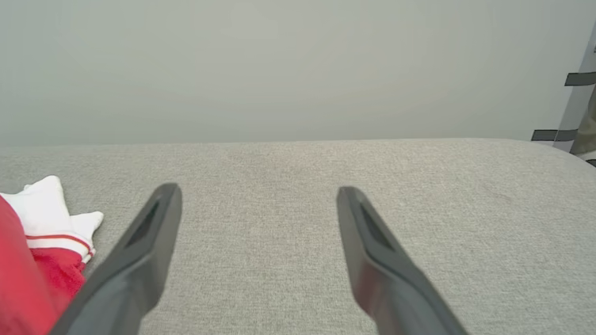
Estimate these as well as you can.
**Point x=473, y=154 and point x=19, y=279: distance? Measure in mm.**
438 millimetres

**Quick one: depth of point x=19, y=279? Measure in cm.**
18.9 centimetres

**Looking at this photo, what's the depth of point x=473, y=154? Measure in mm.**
456 millimetres

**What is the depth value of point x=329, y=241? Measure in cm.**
30.7 centimetres

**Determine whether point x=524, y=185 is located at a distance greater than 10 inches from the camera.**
Yep

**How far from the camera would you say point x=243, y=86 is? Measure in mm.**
647 millimetres

